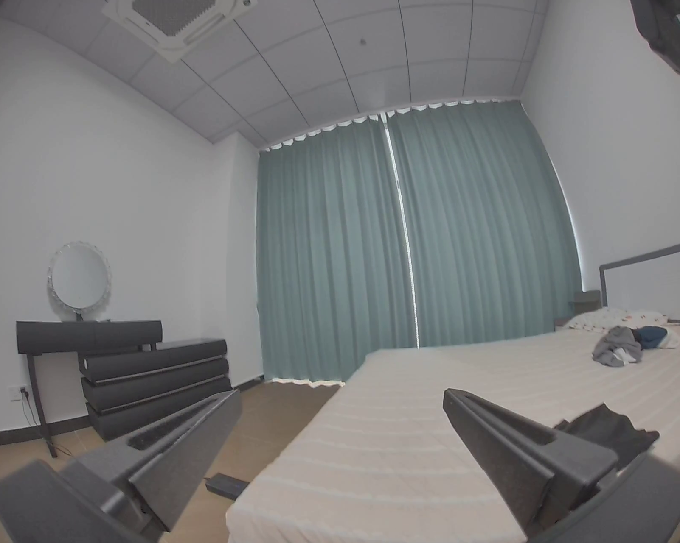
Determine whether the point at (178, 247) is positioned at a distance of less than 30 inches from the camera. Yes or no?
no
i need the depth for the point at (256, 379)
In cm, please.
about 213.3 centimetres
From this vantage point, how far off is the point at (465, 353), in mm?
about 1191 millimetres
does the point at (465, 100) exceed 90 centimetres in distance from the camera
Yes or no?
yes
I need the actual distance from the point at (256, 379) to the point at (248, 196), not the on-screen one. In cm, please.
about 212.2 centimetres
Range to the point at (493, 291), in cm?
about 164.8 centimetres
